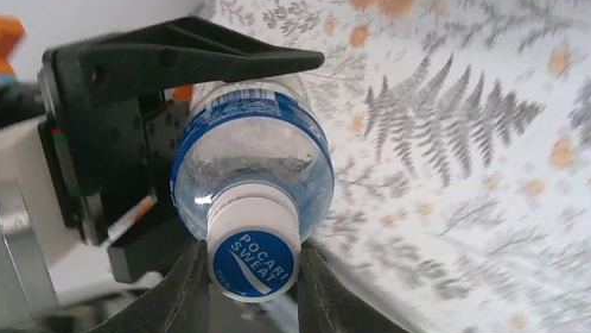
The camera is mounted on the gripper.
Say whether the cap is less than 0.038 meters from the pincer tips. Answer: Yes.
